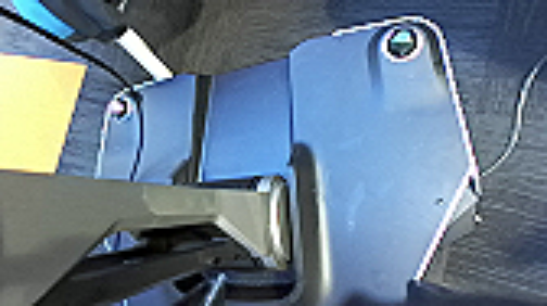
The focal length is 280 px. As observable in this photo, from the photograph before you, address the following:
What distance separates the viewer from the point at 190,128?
0.533 metres

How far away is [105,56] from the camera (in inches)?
40.85

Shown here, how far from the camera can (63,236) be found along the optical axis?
14.0 cm

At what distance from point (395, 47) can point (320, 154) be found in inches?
7.55

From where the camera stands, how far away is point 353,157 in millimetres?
413

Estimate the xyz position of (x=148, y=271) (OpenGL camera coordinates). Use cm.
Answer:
(-8.4, -8.3, -20.3)

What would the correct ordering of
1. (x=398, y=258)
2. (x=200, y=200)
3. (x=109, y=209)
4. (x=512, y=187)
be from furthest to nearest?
(x=512, y=187) → (x=398, y=258) → (x=200, y=200) → (x=109, y=209)

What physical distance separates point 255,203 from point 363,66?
0.281 meters

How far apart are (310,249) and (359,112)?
213mm

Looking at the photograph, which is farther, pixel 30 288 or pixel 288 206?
pixel 288 206

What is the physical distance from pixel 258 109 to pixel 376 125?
21.6 cm

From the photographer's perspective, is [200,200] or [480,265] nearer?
[200,200]

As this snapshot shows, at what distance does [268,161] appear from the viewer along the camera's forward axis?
487mm

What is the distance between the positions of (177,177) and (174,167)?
0.025m

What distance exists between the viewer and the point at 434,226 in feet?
1.167

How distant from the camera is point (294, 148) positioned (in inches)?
17.46

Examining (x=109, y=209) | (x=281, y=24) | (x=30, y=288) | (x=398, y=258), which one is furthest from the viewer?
(x=281, y=24)

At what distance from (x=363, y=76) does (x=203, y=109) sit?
30.6cm

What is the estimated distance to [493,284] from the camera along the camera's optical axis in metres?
0.553

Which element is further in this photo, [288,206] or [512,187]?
[512,187]

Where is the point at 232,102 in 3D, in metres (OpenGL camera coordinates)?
(-0.065, 0.105, -0.564)

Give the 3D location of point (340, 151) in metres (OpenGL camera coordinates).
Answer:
(0.110, 0.006, -0.422)

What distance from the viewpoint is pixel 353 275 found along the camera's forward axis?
374 millimetres
